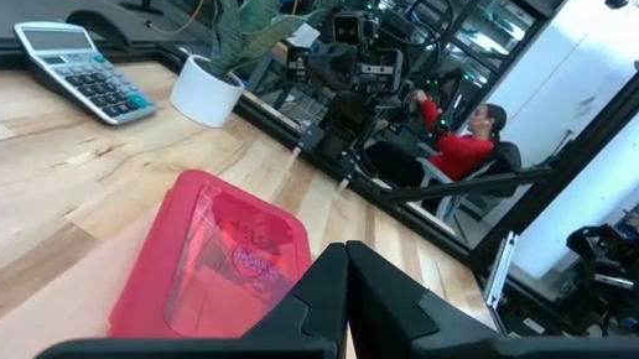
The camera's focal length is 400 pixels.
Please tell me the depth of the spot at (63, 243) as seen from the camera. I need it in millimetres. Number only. 288
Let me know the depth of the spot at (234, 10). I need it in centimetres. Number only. 56.6
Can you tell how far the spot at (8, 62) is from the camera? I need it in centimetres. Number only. 42.7
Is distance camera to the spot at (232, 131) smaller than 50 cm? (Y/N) N
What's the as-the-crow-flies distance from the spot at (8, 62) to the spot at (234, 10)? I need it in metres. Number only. 0.284
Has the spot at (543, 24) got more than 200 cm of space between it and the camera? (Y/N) Y
